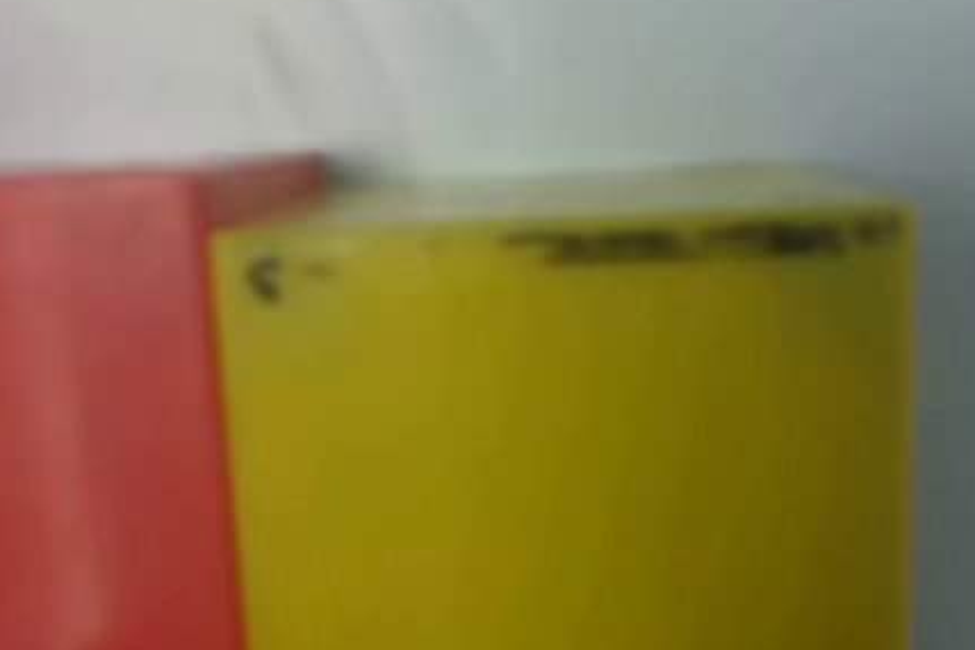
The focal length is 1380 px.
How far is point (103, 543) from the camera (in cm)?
7.9
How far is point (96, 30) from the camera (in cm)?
10.9
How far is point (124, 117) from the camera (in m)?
0.11
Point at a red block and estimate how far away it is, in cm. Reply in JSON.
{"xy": [1, 642], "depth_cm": 8.1}
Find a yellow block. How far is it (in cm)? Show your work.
Position in the image: (572, 439)
Edge pixels: (239, 518), (908, 509)
Apparent span = √((908 - 239)² + (518 - 509)²) = 669 px
Actual span ≈ 3.7 cm
Distance = focal length · actual span / apparent span = 1380 · 3.7 / 669 = 7.6 cm
